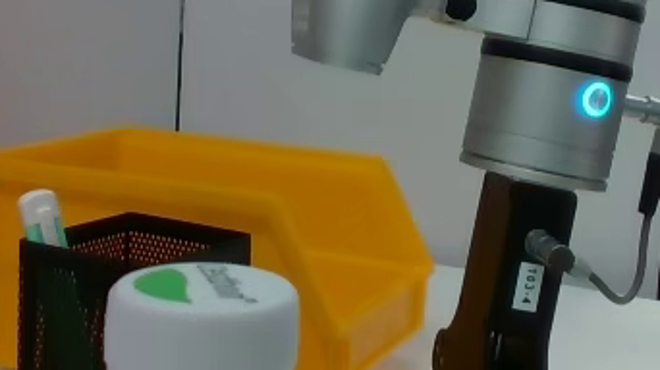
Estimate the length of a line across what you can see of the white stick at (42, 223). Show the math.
Actual span ≈ 2.2 cm
Edges: (36, 191), (46, 243)
Apparent span = √((46 - 36)² + (243 - 191)²) = 53 px
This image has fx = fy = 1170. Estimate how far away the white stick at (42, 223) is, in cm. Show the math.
Depth = focal length × actual span / apparent span = 1170 × 2.2 / 53 = 48.6 cm
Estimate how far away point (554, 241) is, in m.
0.420
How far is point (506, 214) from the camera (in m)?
0.425
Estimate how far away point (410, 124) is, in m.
0.926
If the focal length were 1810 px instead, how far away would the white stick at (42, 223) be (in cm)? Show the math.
Depth = focal length × actual span / apparent span = 1810 × 2.2 / 53 = 75.1 cm
